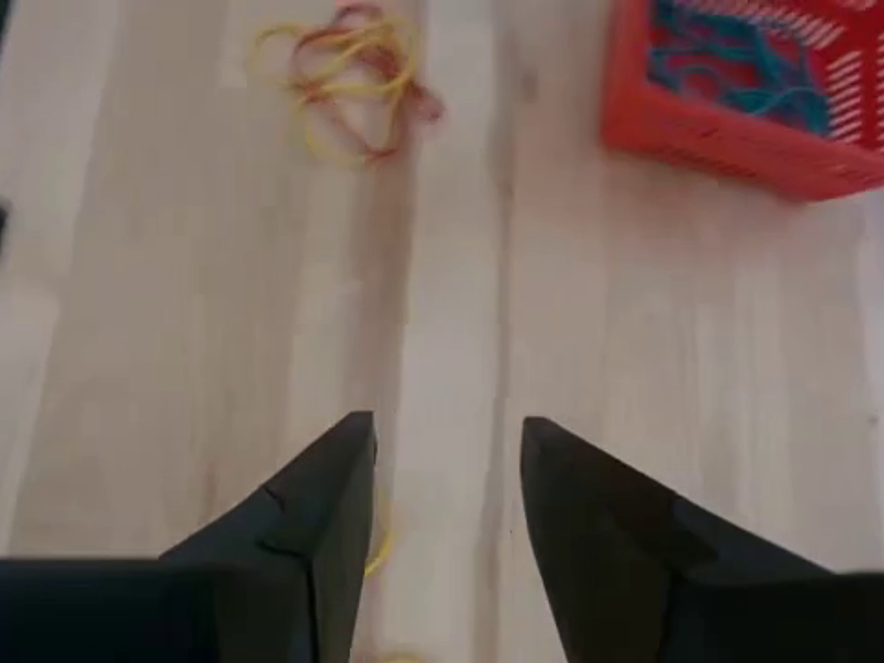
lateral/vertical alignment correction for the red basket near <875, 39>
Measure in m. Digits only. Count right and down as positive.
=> [0.230, -0.090]
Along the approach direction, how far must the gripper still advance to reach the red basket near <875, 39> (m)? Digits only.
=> 0.235
